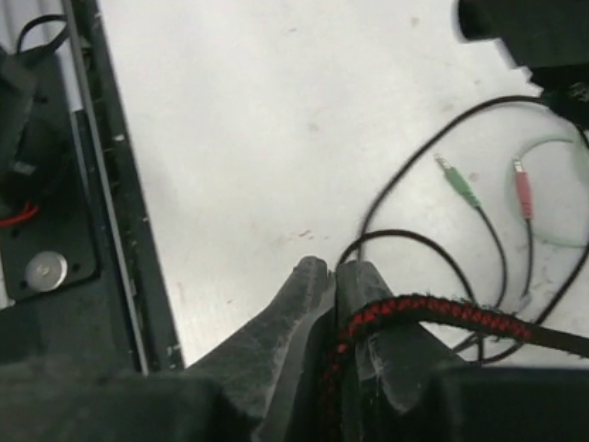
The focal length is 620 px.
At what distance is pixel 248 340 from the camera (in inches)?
3.63

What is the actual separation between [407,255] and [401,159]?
7.3 centimetres

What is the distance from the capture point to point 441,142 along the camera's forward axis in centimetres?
45.6

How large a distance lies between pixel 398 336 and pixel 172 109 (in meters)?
0.43

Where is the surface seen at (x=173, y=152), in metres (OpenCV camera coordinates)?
(-0.093, -0.054, 0.486)

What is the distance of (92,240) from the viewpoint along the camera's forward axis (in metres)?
0.47

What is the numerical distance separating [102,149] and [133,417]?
19.26 inches

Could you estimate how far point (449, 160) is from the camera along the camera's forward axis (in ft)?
1.48

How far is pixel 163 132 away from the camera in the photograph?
49.1cm

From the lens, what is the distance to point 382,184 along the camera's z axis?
0.46 m

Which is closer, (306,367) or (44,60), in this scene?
(306,367)

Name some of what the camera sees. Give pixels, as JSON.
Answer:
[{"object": "braided cord", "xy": [431, 310]}]

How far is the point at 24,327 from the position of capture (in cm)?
46.1

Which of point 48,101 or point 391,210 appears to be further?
point 48,101

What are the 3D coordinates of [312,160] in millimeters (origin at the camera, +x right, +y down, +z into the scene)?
(14, -46, 467)

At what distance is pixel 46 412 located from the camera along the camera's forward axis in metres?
0.03

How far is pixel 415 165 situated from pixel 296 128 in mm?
96

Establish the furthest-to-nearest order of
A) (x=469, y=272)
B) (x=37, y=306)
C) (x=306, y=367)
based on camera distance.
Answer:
(x=37, y=306)
(x=469, y=272)
(x=306, y=367)
